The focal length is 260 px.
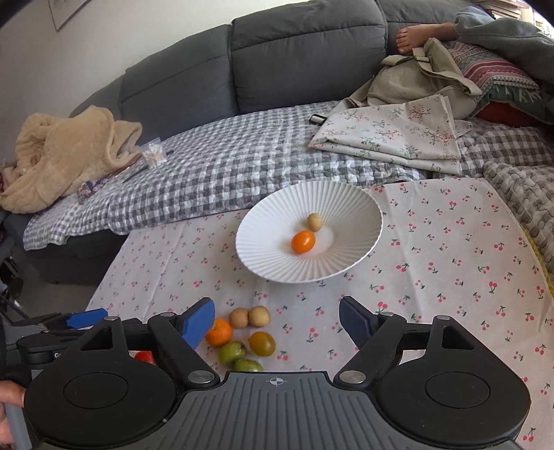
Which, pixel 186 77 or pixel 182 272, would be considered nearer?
pixel 182 272

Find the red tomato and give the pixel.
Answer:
(143, 356)

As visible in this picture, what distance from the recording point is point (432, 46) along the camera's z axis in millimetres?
479

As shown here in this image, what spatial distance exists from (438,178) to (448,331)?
426 millimetres

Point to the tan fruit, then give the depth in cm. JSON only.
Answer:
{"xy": [314, 221], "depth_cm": 40.7}

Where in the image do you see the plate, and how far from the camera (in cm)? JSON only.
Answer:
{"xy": [277, 262], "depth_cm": 35.9}

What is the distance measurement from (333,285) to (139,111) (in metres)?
1.149

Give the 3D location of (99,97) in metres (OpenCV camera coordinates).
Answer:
(-0.964, -0.768, 0.994)

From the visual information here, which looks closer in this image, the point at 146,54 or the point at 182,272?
the point at 182,272

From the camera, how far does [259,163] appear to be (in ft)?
1.716

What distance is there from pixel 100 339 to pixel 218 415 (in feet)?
0.188

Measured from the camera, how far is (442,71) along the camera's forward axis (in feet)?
1.501

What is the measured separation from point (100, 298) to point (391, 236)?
562 millimetres

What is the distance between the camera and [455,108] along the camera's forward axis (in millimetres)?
432

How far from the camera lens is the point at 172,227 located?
0.546 metres

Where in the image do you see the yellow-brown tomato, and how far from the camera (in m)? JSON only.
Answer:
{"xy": [261, 343], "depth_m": 0.278}

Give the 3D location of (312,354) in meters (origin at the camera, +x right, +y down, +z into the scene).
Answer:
(0.039, 0.131, 0.271)

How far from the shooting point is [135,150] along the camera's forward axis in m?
0.986

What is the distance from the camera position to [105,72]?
1023mm

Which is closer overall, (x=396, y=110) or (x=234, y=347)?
(x=234, y=347)

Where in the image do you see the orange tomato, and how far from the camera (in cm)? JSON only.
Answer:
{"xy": [303, 241], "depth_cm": 38.1}

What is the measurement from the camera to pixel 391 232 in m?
0.368
